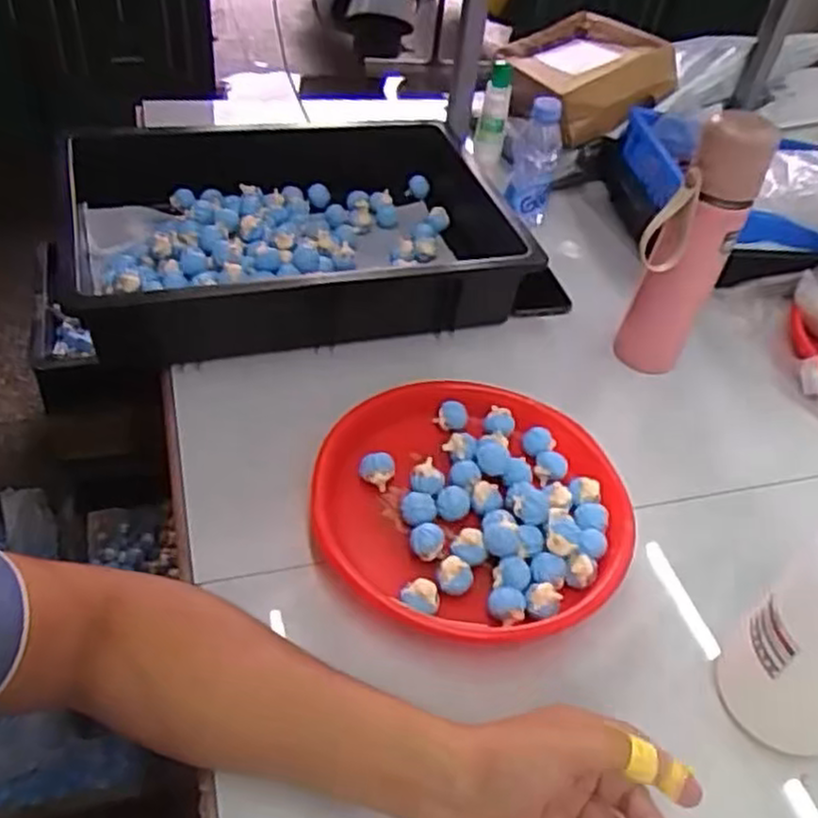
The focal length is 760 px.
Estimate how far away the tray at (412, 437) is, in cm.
61.6
